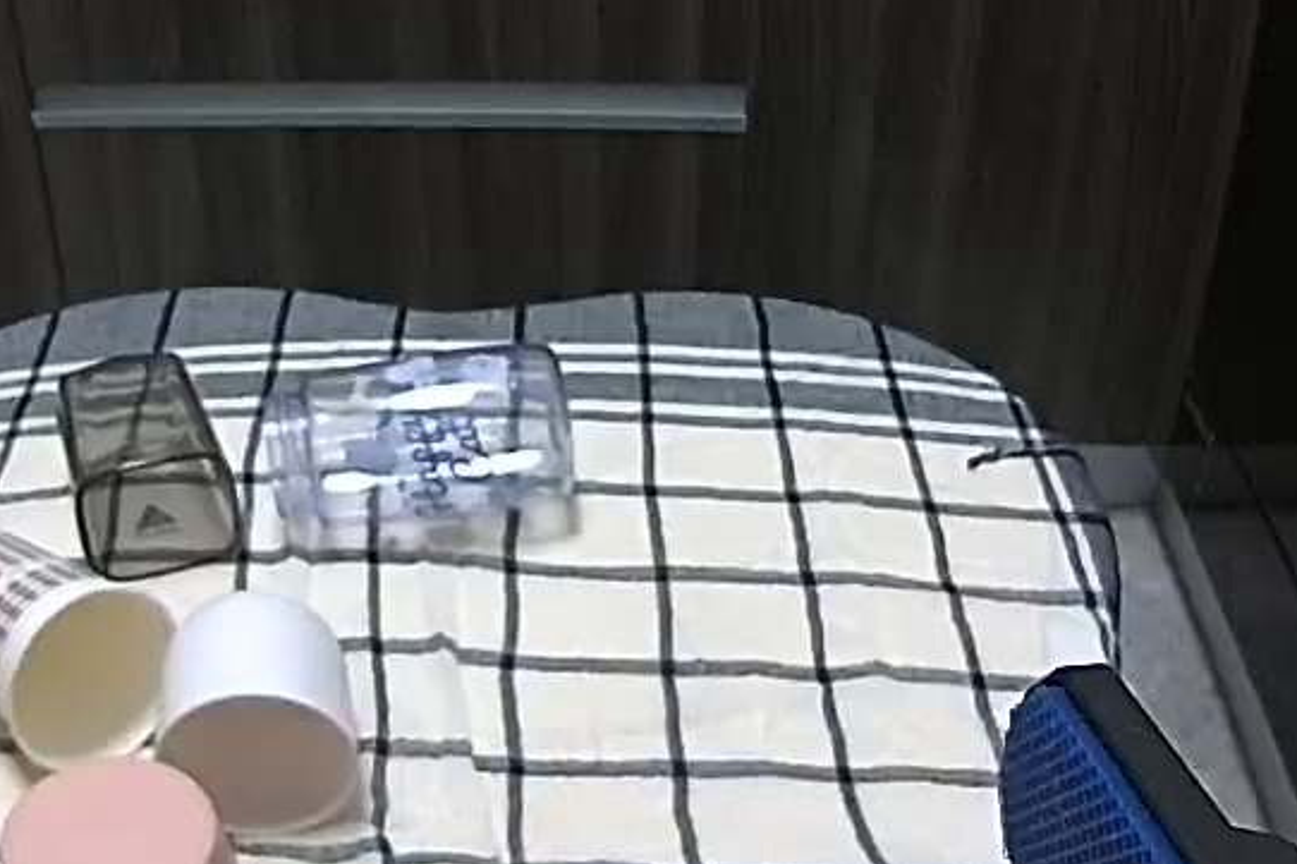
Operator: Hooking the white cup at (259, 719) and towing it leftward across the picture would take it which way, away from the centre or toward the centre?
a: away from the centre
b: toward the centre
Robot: a
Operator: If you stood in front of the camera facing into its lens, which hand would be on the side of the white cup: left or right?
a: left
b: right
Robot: b
